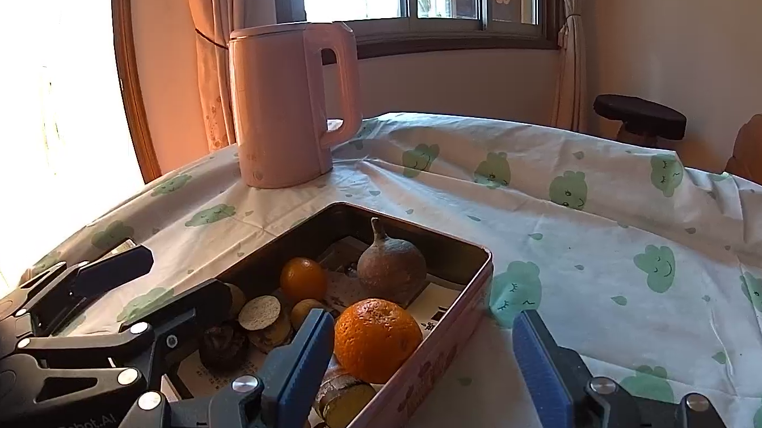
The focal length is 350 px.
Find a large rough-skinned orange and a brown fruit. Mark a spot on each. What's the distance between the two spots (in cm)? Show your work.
Large rough-skinned orange: pixel (378, 335), depth ≈ 15.8 cm
Brown fruit: pixel (390, 267), depth ≈ 22.9 cm
Gap across the image ≈ 2.4 cm
Depth gap = 22.9 - 15.8 = 7.1 cm
Total distance = √(gap across the image² + depth gap²) = √(2.4² + 7.1²) = 7.5 cm
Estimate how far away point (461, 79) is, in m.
1.569
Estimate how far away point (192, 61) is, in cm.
79.3
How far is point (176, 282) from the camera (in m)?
0.267
